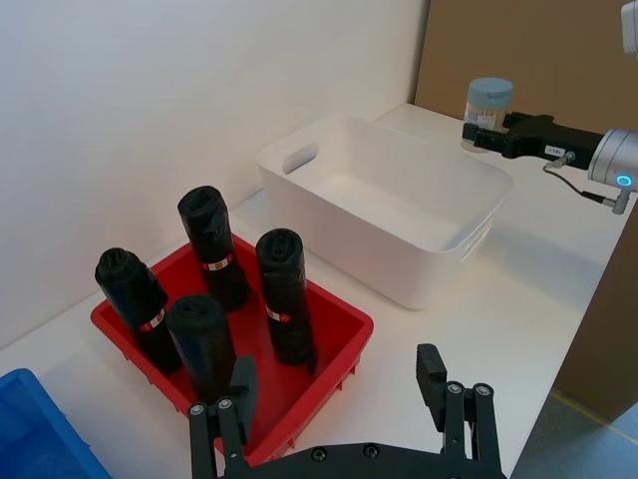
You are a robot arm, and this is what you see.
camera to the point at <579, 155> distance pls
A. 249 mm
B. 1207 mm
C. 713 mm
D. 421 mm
D.
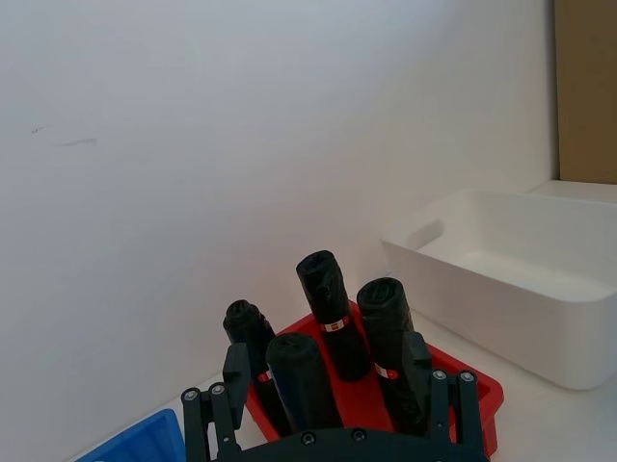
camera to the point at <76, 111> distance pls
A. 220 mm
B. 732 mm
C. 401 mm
C.
